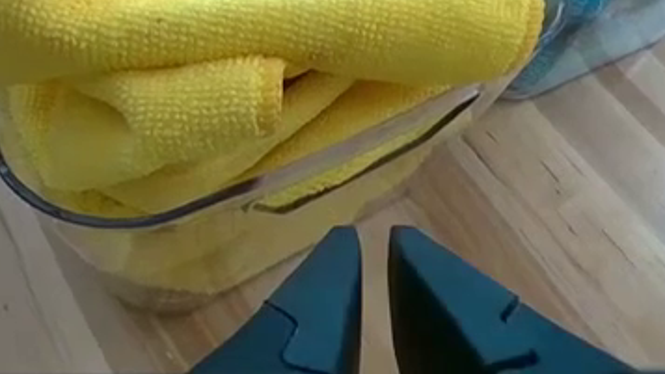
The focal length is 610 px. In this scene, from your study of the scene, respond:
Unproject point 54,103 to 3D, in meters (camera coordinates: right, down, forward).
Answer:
(-0.068, -0.021, 0.147)

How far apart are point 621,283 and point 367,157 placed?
152 millimetres

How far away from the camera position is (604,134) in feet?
1.00

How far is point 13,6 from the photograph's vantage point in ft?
0.41

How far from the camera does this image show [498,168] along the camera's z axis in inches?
11.26

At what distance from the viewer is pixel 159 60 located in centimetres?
13.3

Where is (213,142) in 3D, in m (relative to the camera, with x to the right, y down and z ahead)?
(-0.026, -0.010, 0.133)

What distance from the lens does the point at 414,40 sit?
0.462 feet

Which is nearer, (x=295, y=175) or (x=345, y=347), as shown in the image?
(x=345, y=347)

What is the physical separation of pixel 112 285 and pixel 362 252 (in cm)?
9.8

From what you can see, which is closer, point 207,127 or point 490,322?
point 490,322

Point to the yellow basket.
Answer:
(185, 214)

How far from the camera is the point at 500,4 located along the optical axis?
0.468ft

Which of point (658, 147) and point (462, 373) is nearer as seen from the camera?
point (462, 373)

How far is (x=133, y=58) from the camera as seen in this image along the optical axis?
0.434 feet

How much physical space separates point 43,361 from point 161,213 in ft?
0.38

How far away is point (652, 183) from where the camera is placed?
0.30 meters
